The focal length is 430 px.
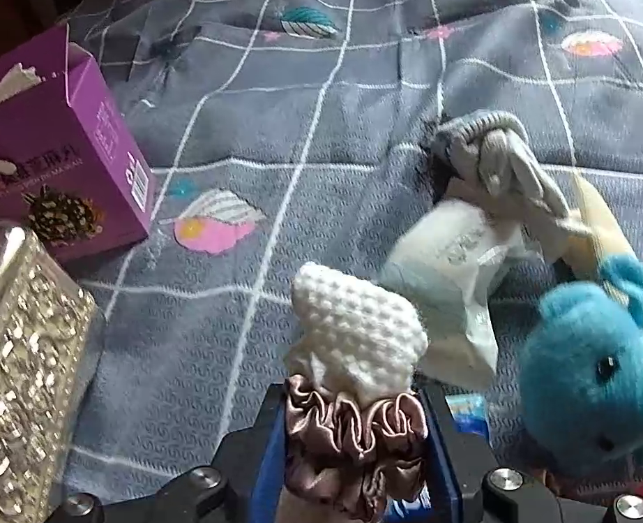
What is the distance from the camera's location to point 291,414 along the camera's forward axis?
0.105 meters

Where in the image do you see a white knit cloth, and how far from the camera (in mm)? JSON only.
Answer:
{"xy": [356, 327], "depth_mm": 112}

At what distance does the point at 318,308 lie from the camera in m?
0.118

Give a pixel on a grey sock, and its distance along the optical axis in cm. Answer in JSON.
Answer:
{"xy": [496, 152], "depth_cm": 21.9}

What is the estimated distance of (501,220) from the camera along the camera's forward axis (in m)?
0.210

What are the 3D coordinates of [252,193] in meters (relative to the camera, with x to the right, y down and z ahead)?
(-0.047, -0.047, 0.290)

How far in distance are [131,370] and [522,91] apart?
356 mm

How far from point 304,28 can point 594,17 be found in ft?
1.072

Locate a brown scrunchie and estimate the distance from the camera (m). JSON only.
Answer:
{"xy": [356, 445], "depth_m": 0.097}

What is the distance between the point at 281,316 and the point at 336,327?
123 mm

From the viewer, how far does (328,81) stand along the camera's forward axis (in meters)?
0.368

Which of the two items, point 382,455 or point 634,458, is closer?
point 382,455

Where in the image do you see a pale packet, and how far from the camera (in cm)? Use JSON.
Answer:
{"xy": [447, 264], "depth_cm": 19.1}

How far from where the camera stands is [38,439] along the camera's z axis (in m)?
0.164

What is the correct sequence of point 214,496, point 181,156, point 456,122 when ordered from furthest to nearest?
1. point 181,156
2. point 456,122
3. point 214,496

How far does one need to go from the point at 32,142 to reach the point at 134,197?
8.4cm

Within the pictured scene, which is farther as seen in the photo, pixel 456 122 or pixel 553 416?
pixel 456 122

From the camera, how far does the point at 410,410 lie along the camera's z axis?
0.339 feet

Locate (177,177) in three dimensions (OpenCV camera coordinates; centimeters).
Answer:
(-11.2, -6.6, 31.5)

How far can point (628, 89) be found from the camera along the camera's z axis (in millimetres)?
287

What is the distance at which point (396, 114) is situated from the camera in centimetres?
31.8

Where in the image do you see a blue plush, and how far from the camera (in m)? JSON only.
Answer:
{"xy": [600, 376], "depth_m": 0.130}
